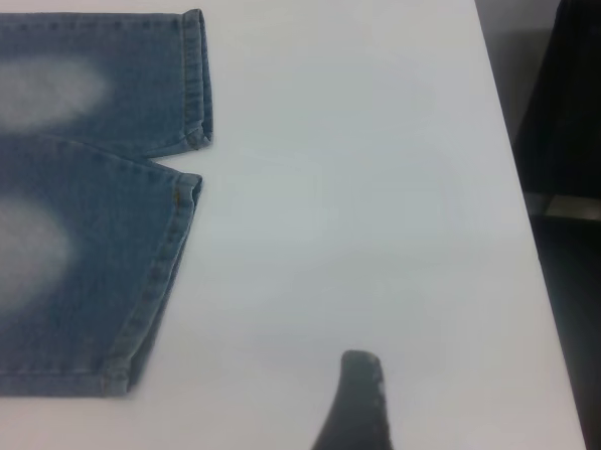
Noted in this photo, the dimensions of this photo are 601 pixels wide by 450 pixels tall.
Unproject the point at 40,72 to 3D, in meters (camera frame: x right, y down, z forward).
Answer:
(-0.251, -0.147, 0.600)

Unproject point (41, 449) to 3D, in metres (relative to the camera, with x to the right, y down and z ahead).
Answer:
(-0.166, 0.144, 0.396)

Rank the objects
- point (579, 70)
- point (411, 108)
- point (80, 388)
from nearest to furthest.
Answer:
point (80, 388)
point (411, 108)
point (579, 70)

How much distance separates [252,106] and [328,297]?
0.21 meters

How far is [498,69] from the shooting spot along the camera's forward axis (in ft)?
3.13

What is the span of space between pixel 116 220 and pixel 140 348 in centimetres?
11.6

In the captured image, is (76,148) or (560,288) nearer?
(76,148)

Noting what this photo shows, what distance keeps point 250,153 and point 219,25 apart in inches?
7.01

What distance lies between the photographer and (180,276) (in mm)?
470

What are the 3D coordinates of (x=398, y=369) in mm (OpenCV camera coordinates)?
(68, 101, 426)

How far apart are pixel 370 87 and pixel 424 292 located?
225 millimetres

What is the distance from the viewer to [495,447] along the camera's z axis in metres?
0.40

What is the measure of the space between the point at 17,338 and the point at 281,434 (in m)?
0.20

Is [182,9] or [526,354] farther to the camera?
[182,9]

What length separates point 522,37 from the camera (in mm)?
905

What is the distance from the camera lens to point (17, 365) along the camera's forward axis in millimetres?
425

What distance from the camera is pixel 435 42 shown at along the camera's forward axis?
2.040ft

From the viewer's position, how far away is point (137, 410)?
0.41 meters

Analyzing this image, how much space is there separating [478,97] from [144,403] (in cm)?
39.9

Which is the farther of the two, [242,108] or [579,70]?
[579,70]

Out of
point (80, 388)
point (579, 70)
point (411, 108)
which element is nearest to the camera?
point (80, 388)

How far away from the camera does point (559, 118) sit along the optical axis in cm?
84.8

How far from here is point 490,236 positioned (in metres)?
0.49
